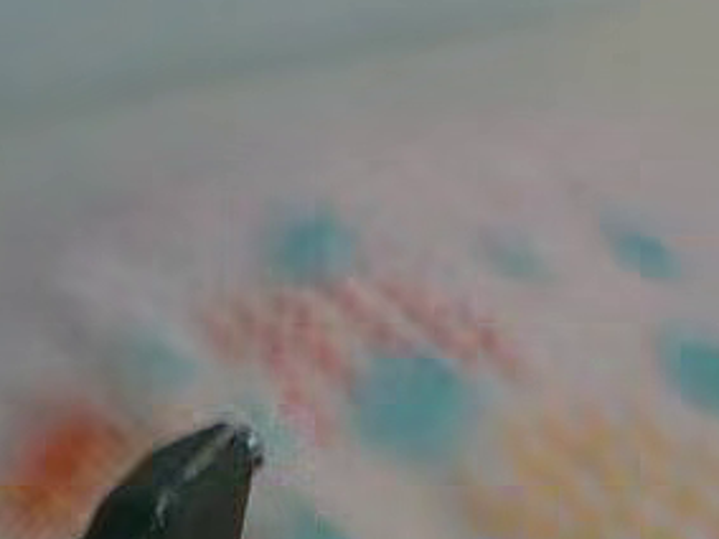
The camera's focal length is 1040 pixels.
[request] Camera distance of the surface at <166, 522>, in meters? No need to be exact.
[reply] Depth: 0.09m.
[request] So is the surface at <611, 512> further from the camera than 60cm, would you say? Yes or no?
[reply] no
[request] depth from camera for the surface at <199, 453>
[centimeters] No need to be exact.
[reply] I'd say 10cm.
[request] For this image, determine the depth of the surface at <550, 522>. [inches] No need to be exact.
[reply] Its depth is about 10in.
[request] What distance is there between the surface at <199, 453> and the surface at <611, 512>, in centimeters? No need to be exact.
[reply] Best guess: 17cm.
